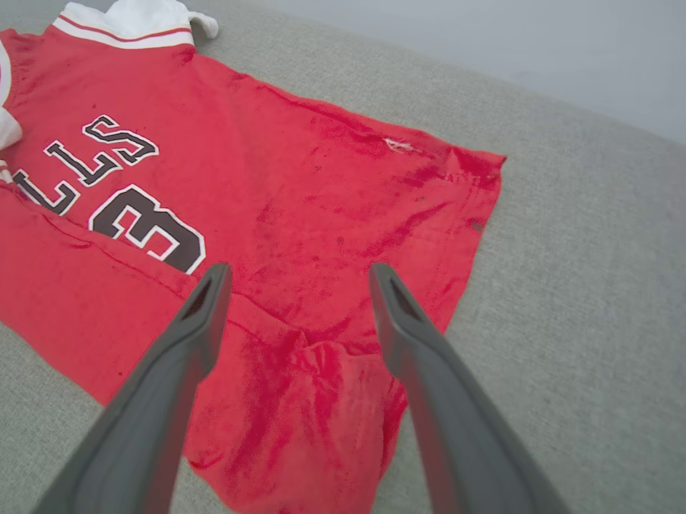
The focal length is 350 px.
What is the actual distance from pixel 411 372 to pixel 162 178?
0.216 metres

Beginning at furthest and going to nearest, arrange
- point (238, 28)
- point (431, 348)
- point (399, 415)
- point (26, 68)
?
point (238, 28), point (26, 68), point (399, 415), point (431, 348)

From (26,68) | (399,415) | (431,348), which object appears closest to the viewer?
(431,348)

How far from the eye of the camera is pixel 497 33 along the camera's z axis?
0.464 metres

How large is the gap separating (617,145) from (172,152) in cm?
34.5

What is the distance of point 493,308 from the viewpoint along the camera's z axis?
20.8cm

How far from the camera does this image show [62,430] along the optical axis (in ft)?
0.527

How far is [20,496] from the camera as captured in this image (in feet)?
0.490

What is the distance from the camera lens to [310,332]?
188 millimetres

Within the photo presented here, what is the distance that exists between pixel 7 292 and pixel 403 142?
0.266m

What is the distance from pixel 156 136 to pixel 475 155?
0.740 ft

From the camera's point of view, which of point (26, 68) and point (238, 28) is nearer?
point (26, 68)

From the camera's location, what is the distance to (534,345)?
201 mm

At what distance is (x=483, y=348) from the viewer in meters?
0.197

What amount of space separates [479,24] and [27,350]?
22.81 inches

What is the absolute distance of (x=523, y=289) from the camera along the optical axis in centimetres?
21.7

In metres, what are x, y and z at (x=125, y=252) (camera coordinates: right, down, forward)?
(-0.132, -0.003, 0.196)

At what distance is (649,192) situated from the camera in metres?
0.272

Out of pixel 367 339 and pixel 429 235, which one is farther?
pixel 429 235

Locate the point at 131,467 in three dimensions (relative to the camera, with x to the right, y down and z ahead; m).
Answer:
(-0.034, 0.034, 0.052)

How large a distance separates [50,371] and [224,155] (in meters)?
0.170

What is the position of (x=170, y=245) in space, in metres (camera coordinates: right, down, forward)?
(-0.105, -0.007, 0.202)

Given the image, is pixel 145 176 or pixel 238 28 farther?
pixel 238 28
